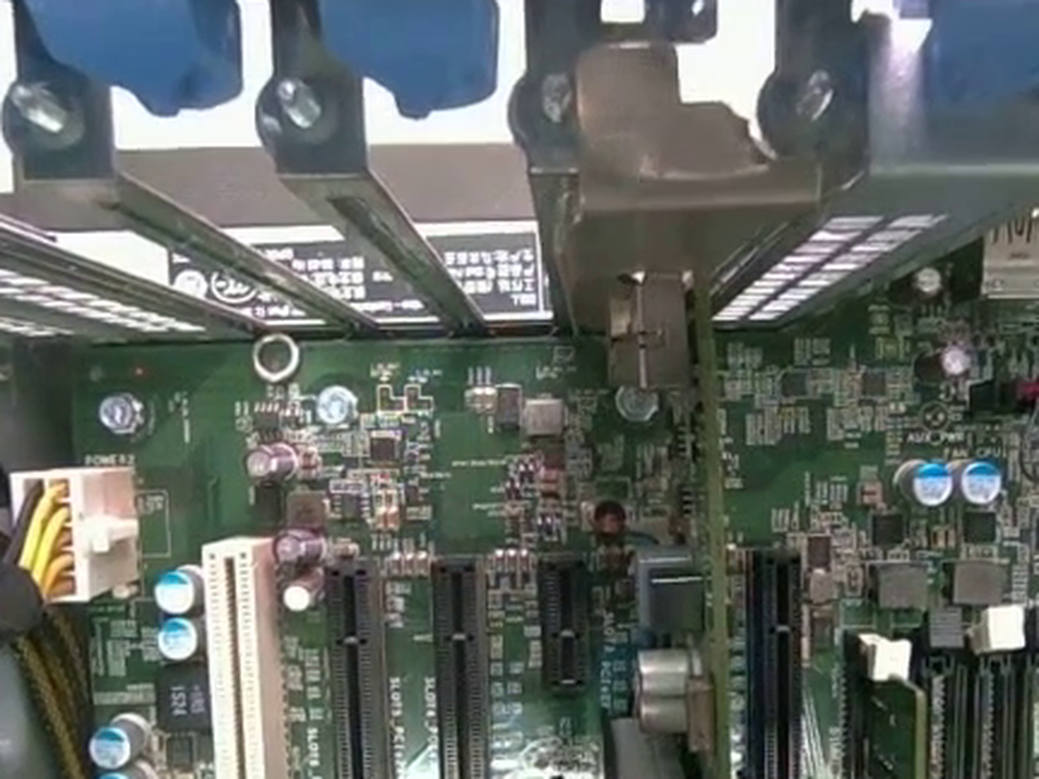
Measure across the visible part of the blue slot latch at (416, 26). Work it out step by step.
Actual span ≈ 1.2 cm
Edges: (323, 26), (496, 26)
Apparent span = 496 - 323 = 173 px
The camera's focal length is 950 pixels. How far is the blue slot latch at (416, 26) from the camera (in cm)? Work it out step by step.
Depth = focal length * actual span / apparent span = 950 * 1.2 / 173 = 6.6 cm
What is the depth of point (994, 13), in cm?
6.5
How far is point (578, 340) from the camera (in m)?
0.18
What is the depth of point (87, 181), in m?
0.08
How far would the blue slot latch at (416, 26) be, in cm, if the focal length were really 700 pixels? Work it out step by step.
Depth = focal length * actual span / apparent span = 700 * 1.2 / 173 = 4.9 cm
